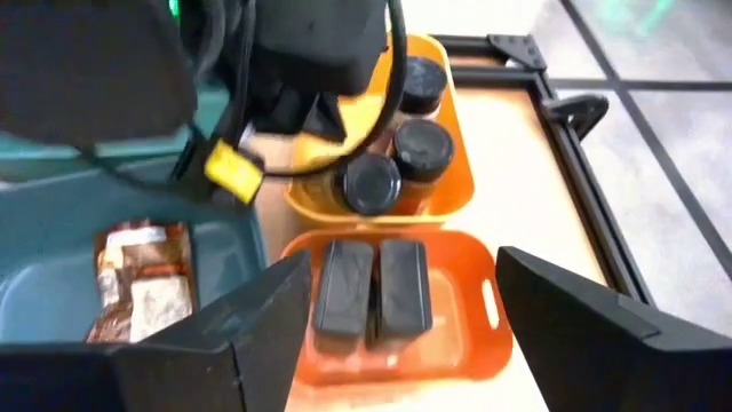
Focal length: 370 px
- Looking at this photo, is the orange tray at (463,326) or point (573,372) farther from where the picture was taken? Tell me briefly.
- The orange tray at (463,326) is further away.
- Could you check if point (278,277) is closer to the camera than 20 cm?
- yep
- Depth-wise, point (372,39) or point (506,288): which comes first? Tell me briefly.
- Pretty sure it's point (506,288).
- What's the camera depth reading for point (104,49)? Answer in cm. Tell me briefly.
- Approximately 9.0 cm.
